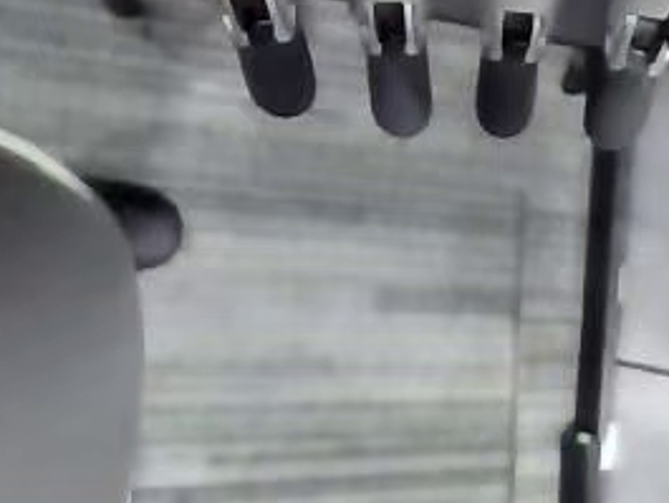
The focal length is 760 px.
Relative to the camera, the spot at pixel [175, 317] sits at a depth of 630mm.
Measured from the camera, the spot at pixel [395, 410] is 671mm away.
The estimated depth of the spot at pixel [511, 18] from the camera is 143mm.
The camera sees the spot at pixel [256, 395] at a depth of 643mm.
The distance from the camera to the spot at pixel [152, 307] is 627mm.
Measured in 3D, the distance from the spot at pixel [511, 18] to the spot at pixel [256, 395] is 535mm.
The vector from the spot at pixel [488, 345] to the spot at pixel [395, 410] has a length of 107mm.
